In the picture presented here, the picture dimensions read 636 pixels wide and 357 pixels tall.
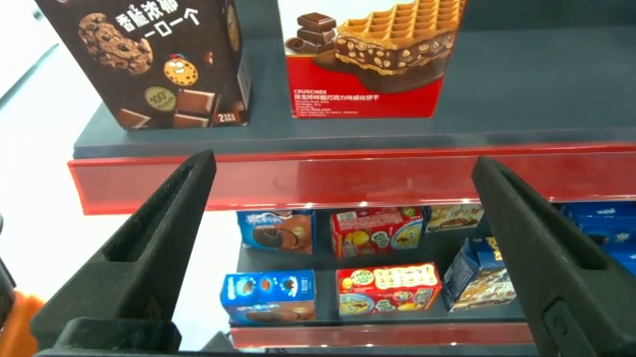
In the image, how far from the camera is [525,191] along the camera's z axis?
0.339ft

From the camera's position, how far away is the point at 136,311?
0.073 metres

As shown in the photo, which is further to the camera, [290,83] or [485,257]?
[485,257]

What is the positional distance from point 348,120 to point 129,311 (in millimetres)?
181

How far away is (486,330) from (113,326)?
0.567 metres

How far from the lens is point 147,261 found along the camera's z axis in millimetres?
79

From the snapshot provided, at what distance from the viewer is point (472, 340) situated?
0.518 meters

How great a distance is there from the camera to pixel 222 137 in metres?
0.221

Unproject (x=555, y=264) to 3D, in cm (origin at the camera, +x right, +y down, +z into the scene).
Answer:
(5.9, 2.2, 8.2)

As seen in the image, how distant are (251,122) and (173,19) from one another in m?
0.078

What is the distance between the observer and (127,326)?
0.214 ft

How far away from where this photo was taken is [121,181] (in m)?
0.220

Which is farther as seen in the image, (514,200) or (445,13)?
(445,13)

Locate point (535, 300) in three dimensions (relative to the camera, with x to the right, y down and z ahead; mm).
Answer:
(60, 34, 90)

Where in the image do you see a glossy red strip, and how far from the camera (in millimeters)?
[347, 185], 221 millimeters

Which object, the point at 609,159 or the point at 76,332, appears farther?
the point at 609,159

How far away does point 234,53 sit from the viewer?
0.198m

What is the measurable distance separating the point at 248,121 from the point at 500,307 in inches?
19.39
